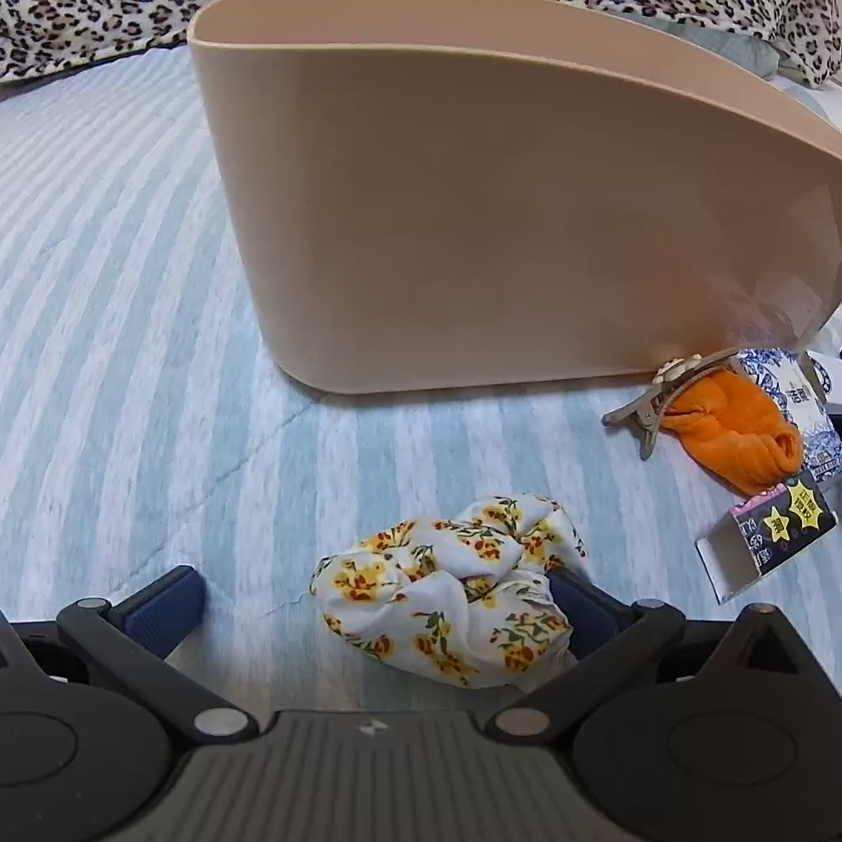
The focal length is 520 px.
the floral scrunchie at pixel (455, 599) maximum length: 5.9 cm
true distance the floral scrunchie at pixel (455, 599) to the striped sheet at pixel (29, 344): 20.0 cm
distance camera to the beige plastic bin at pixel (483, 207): 10.4 cm
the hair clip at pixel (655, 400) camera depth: 16.0 cm
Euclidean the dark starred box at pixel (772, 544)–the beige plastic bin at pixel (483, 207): 12.7 cm
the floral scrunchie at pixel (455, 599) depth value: 10.9 cm
